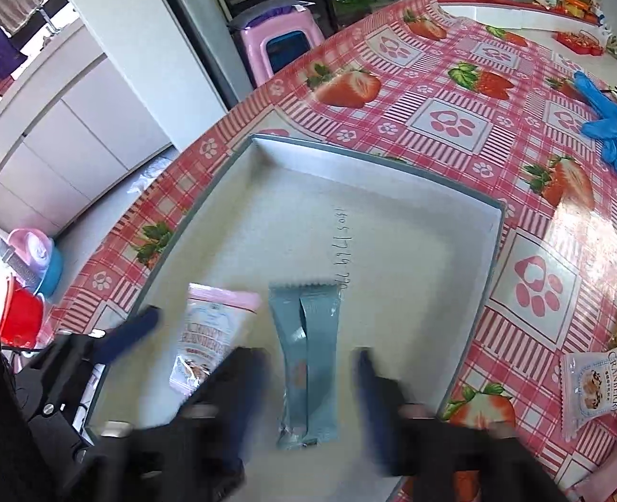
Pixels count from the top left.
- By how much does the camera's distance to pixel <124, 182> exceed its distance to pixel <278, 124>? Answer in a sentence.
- My estimate is 986 mm.
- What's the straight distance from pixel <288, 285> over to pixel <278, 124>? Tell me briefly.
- Straight line: 167 mm.
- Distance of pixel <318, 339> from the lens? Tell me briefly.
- 118 mm.
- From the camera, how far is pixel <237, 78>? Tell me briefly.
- Estimated at 959 mm.
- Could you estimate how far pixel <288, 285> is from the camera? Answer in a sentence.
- Pixel <288, 285> sits about 199 mm away.
